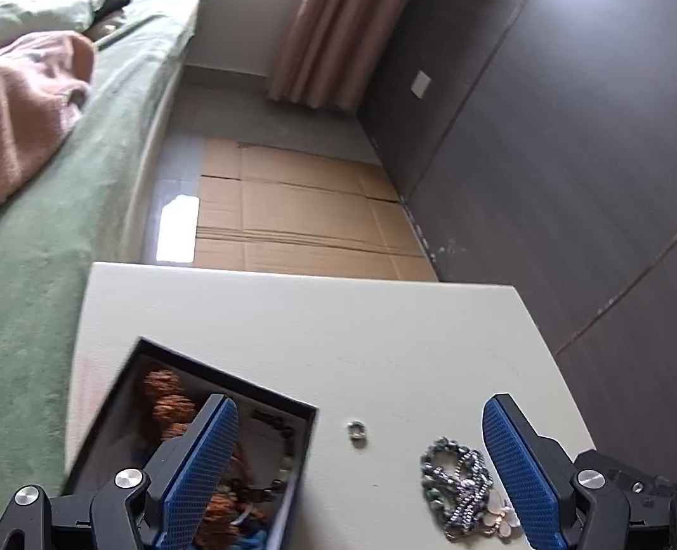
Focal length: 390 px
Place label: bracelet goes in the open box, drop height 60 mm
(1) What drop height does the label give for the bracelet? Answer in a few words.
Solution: 60 mm
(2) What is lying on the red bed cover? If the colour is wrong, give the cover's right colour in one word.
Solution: Green
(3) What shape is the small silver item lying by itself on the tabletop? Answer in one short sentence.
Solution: It is ring-shaped.
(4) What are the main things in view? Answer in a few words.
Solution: Table, open box, jewelry, bed, blanket, cardboard, curtain
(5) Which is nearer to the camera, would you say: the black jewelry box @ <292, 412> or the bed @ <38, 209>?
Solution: The black jewelry box
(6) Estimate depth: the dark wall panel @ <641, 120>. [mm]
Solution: 535 millimeters
